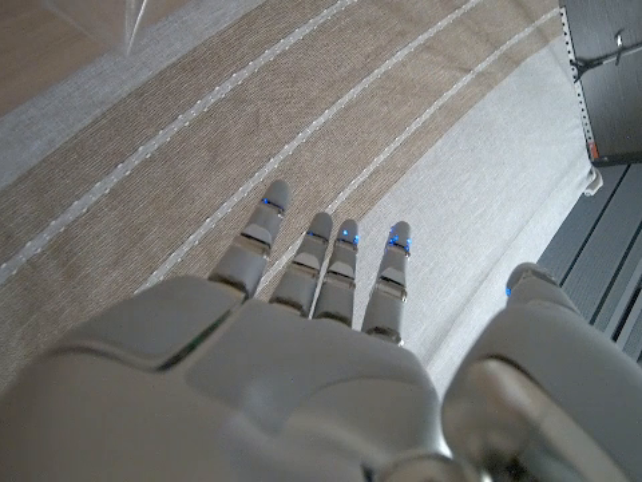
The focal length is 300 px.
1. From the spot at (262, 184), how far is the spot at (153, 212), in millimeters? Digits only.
141
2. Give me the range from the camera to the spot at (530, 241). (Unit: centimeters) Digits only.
69.7
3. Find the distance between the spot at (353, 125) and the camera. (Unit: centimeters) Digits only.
49.4
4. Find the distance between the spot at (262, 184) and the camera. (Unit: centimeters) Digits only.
44.5
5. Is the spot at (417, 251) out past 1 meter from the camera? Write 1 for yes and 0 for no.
0
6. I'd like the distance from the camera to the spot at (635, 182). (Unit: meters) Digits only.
1.409
